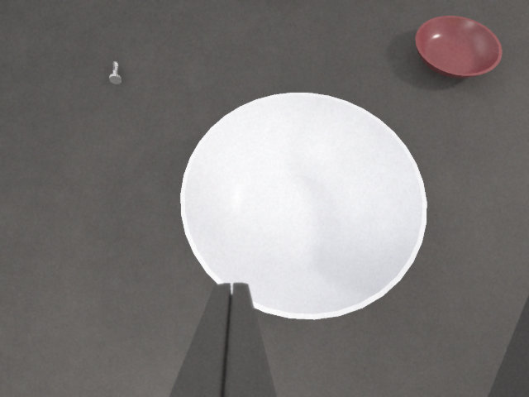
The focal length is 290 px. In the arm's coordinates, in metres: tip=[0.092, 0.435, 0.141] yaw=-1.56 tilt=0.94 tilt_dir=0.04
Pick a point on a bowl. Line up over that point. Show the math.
Bowl: at (304, 204)
Where the gripper would land if it went straight down: (249, 303)
Error right in the image ≈ 0.046 m
Error up in the image ≈ 0.083 m
Image right, in the arm's axes = (cos(yaw), sin(yaw)) = (cos(-1.56), sin(-1.56)) = (0.011, -1.000)
Image up, in the arm's axes = (-sin(yaw), cos(yaw)) = (1.000, 0.011)
Move = error right × image right + error up × image up = 0.046 × (0.011, -1.000) + 0.083 × (1.000, 0.011) = (0.084, -0.045) m
New position = tip + move = (0.092, 0.435) + (0.084, -0.045) = (0.176, 0.390) m
Distance to move = √(0.084² + (-0.045)²) = 0.095 m
Lined up before the move (within 0.02 m)? 0.095 ≥ 0.02, so no
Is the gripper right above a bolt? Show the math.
Bolt: at (115, 76)
Where the gripper would land if it went straight down: (249, 303)
Error right in the image ≈ -0.143 m
Error up in the image ≈ 0.237 m
Image right, in the arm's axes = (cos(yaw), sin(yaw)) = (cos(-1.56), sin(-1.56)) = (0.011, -1.000)
Image up, in the arm's axes = (-sin(yaw), cos(yaw)) = (1.000, 0.011)
Move = error right × image right + error up × image up = -0.143 × (0.011, -1.000) + 0.237 × (1.000, 0.011) = (0.235, 0.146) m
New position = tip + move = (0.092, 0.435) + (0.235, 0.146) = (0.327, 0.581) m
Distance to move = √(0.235² + 0.146²) = 0.277 m
Lined up (within 0.02 m)? 0.277 ≥ 0.02, so no
